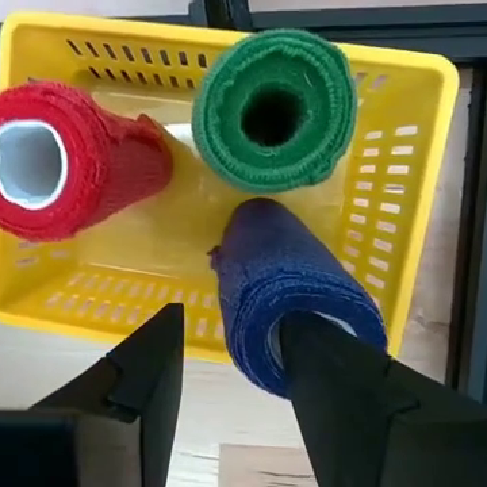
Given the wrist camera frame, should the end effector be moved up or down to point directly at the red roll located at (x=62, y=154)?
up
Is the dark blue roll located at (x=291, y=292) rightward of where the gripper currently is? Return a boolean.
true
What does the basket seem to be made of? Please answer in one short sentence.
It seems to be made of plastic.
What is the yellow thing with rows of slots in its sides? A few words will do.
A plastic basket
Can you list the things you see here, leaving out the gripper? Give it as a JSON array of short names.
["yellow basket", "red roll", "green roll", "dark blue roll"]
